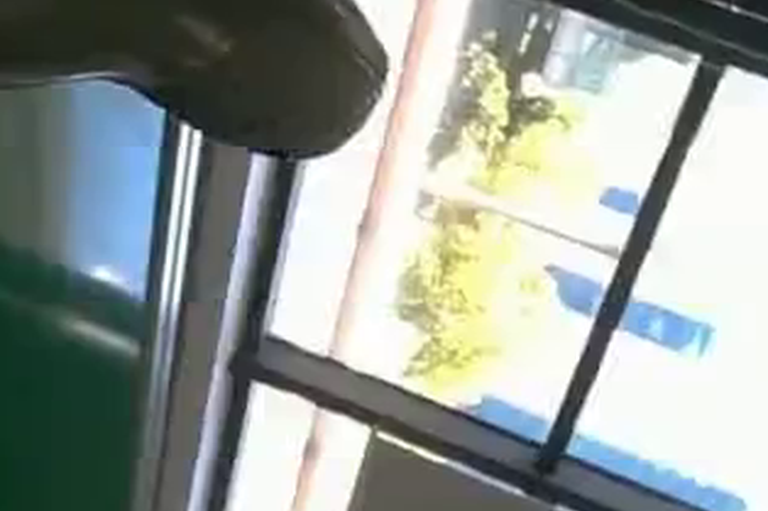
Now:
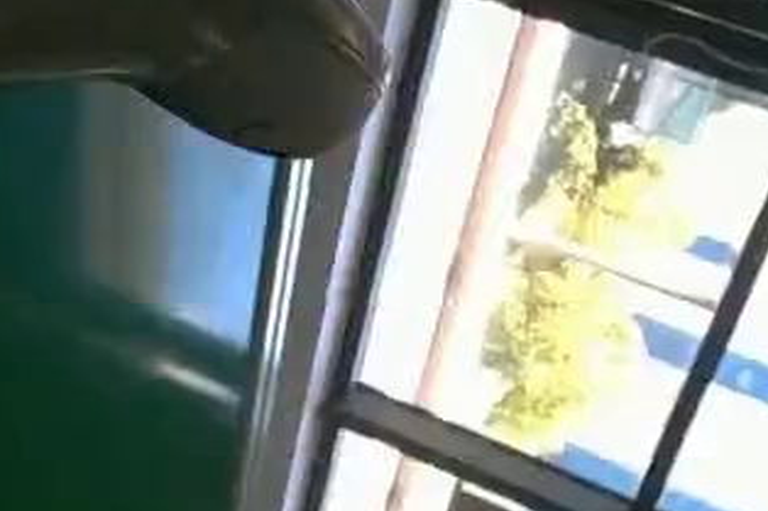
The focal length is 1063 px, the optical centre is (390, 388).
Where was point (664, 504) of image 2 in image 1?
[574, 449]
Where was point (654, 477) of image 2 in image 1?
[563, 423]
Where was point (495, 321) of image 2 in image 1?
[410, 274]
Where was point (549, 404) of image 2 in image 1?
[464, 356]
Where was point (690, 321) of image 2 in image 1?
[597, 269]
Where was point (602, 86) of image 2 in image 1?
[513, 37]
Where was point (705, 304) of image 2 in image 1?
[610, 251]
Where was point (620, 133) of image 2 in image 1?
[530, 84]
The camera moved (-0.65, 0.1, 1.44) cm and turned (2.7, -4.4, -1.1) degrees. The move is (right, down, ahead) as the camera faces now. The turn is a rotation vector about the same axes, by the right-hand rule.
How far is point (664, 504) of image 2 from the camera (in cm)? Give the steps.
Match in image 1: (574, 449)
Lens distortion: small
Without the rotation = (574, 449) rotated by (-2.7, 4.4, 1.1) degrees = (659, 505)
Disparity in x = 659 - 664 = -5 px, too small to triangulate
Depth by eye ≈ 322.8 cm
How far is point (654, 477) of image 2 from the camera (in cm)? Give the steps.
Match in image 1: (563, 423)
Lens distortion: small
Without the rotation = (563, 423) rotated by (-2.7, 4.4, 1.1) degrees = (647, 478)
Disparity in x = 647 - 654 = -7 px, too small to triangulate
Depth by eye ≈ 316.1 cm
